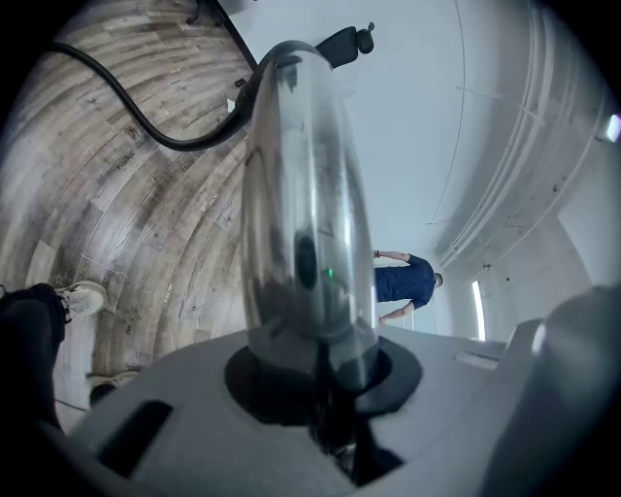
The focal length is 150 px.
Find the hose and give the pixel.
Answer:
(127, 102)

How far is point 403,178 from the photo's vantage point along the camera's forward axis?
1.940 metres

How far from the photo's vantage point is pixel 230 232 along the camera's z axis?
856mm

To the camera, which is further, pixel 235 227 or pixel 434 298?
pixel 434 298

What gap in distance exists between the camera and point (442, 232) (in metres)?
2.950

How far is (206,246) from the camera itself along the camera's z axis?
0.693 m

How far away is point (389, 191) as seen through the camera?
220.3cm

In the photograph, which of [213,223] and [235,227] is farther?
[235,227]

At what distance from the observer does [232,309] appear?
0.805 m

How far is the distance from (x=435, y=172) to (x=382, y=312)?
3203 millimetres

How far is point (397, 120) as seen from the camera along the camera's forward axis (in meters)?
1.265

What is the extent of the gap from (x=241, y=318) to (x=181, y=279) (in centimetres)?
47.2

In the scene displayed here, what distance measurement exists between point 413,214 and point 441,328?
2830 millimetres

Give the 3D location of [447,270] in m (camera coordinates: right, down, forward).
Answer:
(3.546, 0.677, 3.138)

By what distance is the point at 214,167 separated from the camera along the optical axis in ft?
2.403

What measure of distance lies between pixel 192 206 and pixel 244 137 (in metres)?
0.734

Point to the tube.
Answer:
(301, 193)

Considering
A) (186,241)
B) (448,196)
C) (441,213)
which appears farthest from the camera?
(441,213)

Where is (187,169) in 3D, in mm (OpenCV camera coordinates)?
(-667, -396, 572)
